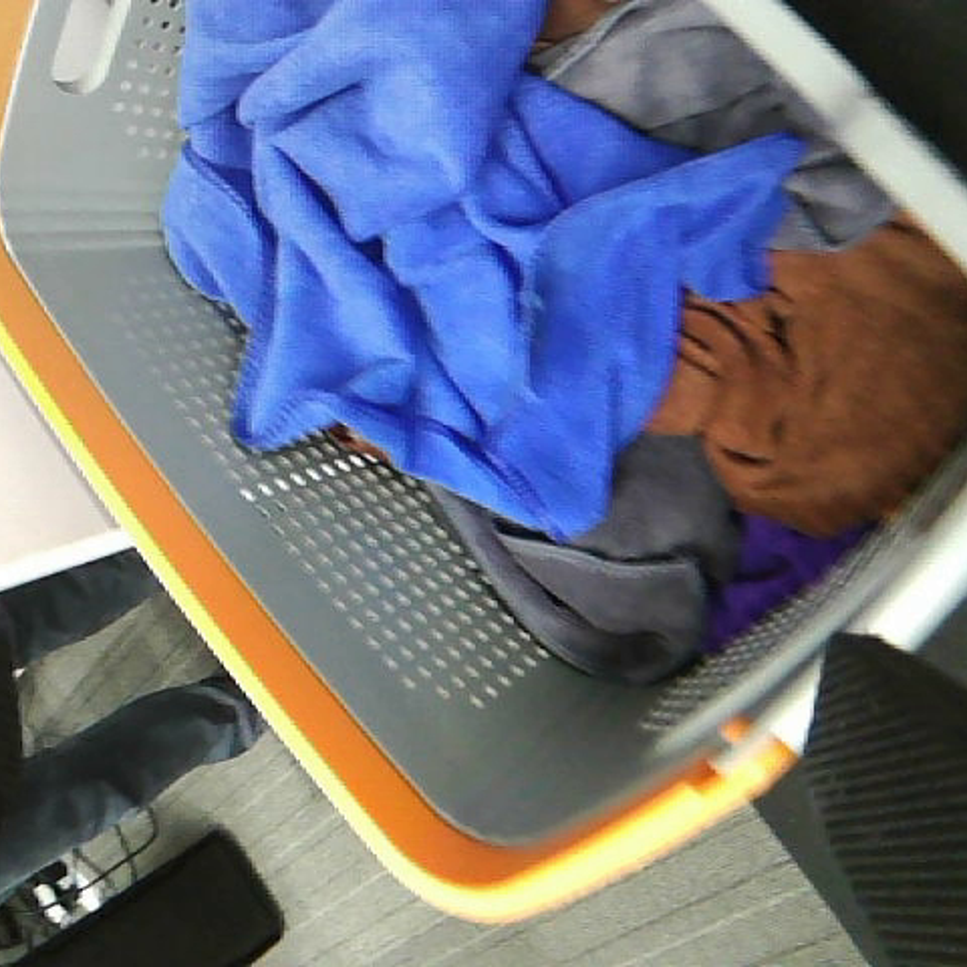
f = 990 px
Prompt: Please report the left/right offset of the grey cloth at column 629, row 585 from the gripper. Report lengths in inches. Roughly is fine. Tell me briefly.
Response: Approximately 3 inches right.

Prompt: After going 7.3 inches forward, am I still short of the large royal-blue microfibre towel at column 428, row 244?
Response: Yes.

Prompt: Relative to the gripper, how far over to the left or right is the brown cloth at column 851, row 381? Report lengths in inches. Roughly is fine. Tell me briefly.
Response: For the brown cloth at column 851, row 381: 6 inches right.

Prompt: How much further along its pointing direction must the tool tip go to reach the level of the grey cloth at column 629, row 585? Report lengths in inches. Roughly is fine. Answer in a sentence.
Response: That'd be 10 inches.

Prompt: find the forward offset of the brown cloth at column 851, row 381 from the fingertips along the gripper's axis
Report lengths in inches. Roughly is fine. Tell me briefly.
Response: About 10 inches.

